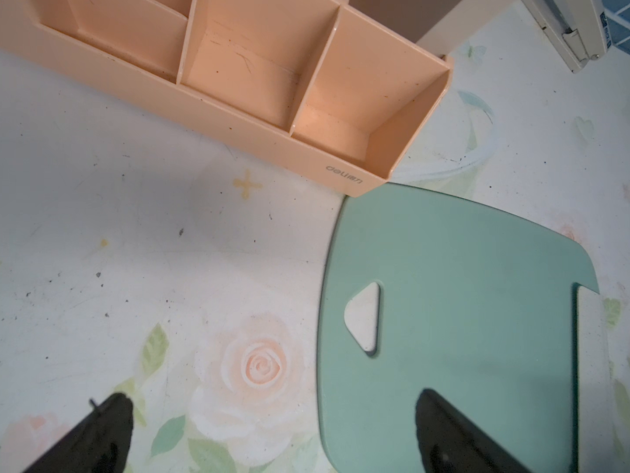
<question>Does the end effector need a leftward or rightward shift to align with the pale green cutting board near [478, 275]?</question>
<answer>Right</answer>
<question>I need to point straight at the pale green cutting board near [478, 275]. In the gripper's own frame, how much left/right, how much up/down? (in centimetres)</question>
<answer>Right 20.6 cm / down 9.1 cm</answer>
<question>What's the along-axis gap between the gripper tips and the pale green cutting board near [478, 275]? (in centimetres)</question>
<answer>Roughly 18.0 cm</answer>
